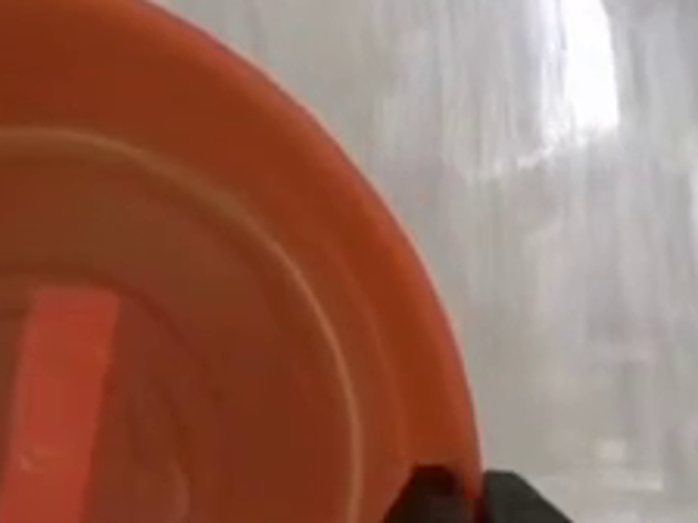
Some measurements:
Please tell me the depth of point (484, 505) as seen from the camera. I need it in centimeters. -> 9.2
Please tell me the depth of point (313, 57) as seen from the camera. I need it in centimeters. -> 15.6
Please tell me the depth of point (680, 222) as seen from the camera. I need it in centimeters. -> 15.6
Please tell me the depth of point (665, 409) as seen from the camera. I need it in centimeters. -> 15.6
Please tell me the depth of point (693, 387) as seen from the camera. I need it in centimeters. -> 15.6
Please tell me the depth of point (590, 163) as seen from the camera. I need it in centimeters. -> 15.6
